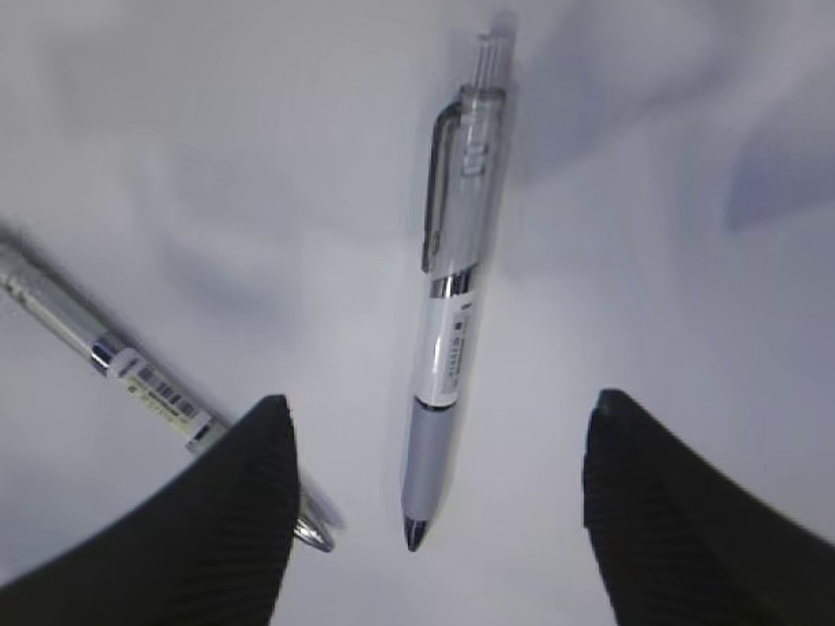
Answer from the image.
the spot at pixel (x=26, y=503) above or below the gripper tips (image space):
below
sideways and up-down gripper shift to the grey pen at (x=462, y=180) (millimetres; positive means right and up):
7, 27
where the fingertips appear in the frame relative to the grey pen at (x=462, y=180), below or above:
below
